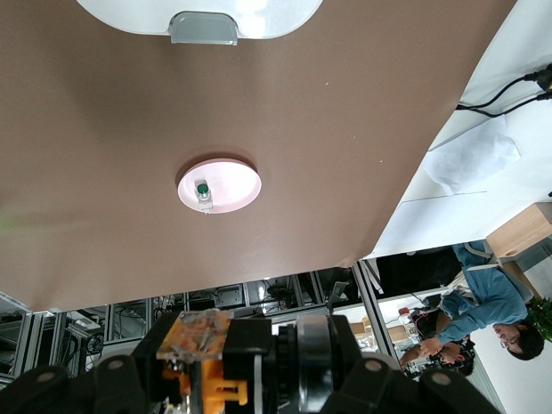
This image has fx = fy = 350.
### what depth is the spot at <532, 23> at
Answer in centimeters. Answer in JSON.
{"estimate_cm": 58.2}

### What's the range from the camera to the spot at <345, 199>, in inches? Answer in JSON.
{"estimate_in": 36.3}

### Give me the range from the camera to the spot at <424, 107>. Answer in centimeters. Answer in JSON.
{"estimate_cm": 69.0}

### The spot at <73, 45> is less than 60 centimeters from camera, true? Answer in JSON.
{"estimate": true}

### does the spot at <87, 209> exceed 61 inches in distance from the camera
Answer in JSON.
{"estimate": false}

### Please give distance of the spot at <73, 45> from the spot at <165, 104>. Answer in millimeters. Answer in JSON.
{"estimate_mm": 149}

